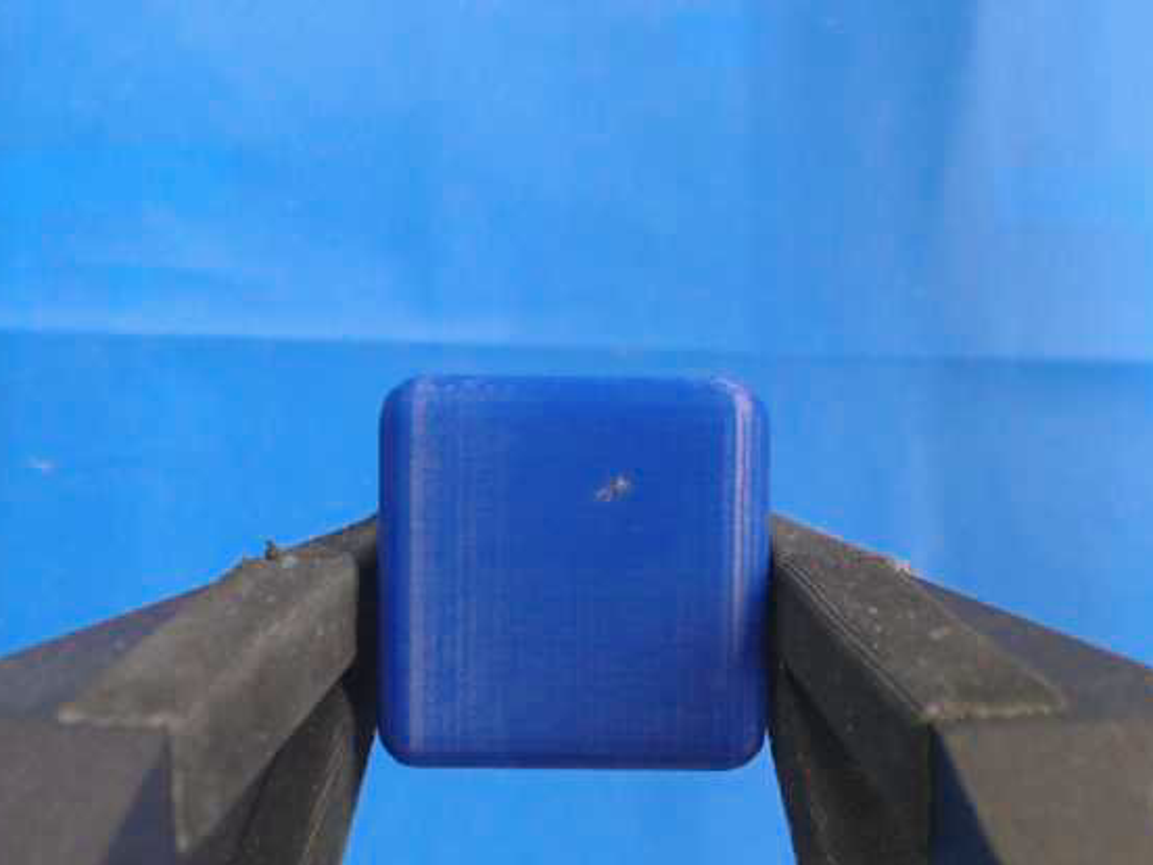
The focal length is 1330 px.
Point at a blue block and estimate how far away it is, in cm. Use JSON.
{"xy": [573, 523], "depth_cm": 13.6}
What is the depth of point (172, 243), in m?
0.39
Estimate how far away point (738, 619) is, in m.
0.14
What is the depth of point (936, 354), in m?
0.40
